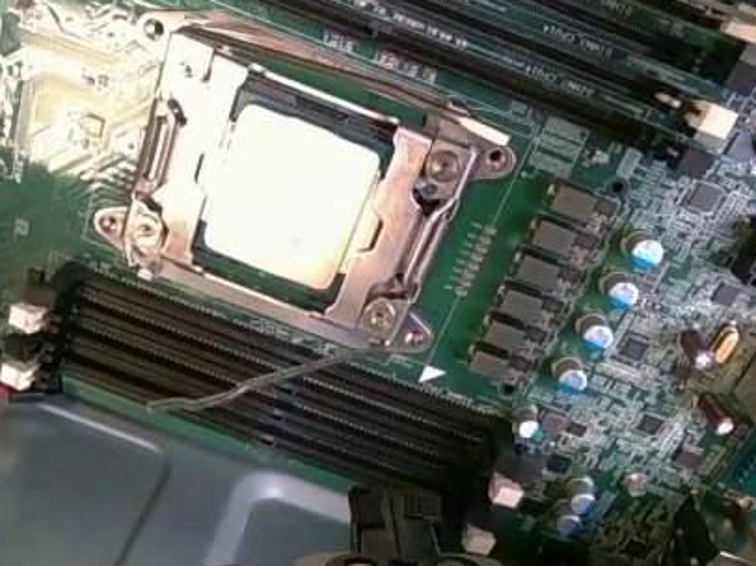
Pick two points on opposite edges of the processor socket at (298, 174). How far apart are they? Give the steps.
Physical size ≈ 7.5 cm
Edges: (251, 310), (337, 62)
Size in pixels = √((337 − 251)² + (310 − 62)²) = 262 px
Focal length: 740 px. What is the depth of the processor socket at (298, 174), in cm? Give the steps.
Distance = focal length × physical size / size in pixels = 740 × 7.5 / 262 = 21.2 cm
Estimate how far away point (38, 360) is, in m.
0.219
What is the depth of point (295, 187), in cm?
19.3
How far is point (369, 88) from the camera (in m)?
0.186
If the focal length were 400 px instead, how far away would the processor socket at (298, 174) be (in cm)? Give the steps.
Distance = focal length × physical size / size in pixels = 400 × 7.5 / 262 = 11.5 cm
